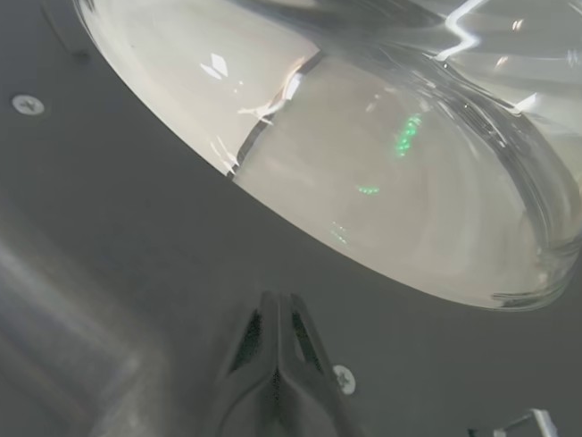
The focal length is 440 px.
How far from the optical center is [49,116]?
136 mm

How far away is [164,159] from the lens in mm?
147

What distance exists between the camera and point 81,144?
0.14 m

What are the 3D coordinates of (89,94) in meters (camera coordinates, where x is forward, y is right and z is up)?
(0.149, -0.068, 0.042)

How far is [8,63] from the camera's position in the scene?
0.457 ft

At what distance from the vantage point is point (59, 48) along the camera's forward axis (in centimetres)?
15.4

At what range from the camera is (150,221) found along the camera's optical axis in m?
0.13

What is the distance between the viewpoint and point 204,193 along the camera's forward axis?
145mm

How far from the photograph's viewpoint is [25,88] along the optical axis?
137 millimetres
